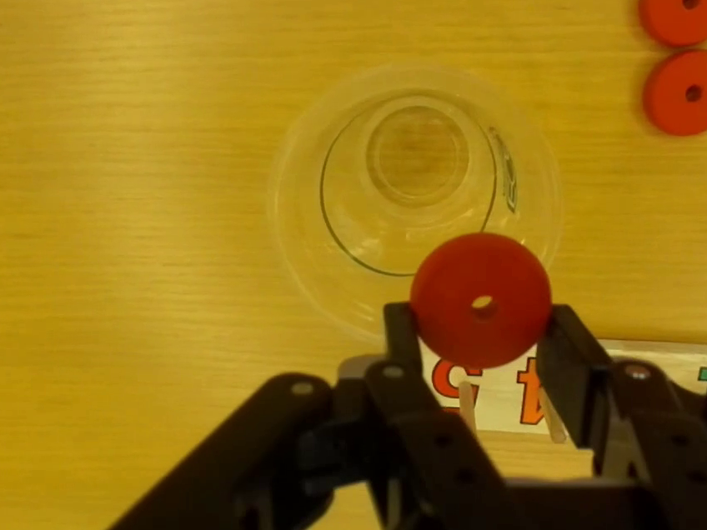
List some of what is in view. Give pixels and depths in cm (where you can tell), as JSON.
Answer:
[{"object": "red holed disc", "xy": [483, 269], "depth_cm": 16.1}, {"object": "transparent cup", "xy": [416, 157]}]

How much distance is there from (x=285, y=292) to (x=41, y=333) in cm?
14.4

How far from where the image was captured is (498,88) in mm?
281

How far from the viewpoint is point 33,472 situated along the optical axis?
38.7cm

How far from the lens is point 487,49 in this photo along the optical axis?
0.905 ft

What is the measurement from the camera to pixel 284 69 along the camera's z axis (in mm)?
288

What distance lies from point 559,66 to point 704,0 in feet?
0.203

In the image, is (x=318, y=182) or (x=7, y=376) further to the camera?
(x=7, y=376)

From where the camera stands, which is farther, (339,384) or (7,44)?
(7,44)

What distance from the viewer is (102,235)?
0.327 m

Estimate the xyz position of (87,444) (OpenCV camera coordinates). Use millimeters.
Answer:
(-161, 109, 375)

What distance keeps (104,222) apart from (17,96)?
73mm

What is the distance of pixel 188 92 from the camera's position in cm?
29.6

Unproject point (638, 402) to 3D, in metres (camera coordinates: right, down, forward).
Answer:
(0.053, 0.026, 0.113)

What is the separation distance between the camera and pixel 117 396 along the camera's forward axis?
0.362 metres

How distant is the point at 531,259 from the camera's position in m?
0.161

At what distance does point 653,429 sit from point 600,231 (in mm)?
219

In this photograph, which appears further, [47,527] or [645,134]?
[47,527]
